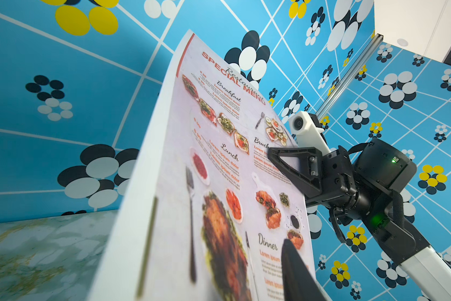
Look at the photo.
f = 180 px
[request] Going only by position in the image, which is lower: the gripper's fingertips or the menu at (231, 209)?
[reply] The gripper's fingertips.
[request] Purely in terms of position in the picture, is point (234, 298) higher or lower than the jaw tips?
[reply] Lower.
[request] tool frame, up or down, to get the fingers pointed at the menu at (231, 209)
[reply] Down.
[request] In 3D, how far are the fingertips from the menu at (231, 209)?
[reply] Approximately 5.6 cm.
